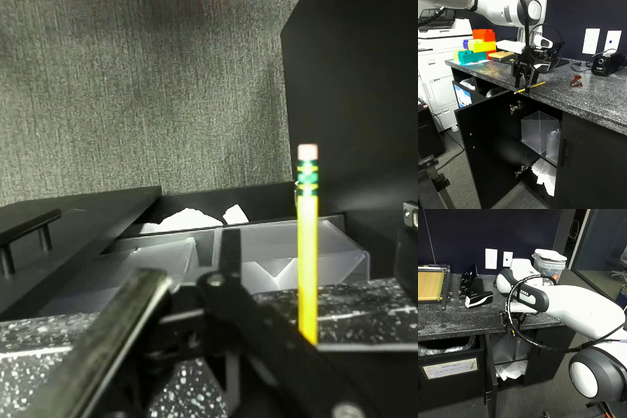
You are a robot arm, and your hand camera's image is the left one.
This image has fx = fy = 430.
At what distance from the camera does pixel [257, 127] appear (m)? 0.993
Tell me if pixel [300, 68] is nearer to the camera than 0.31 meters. no
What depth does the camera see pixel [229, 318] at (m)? 0.094
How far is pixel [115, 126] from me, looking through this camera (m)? 1.014
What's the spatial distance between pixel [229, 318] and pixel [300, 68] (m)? 0.688
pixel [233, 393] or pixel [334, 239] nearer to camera pixel [233, 393]
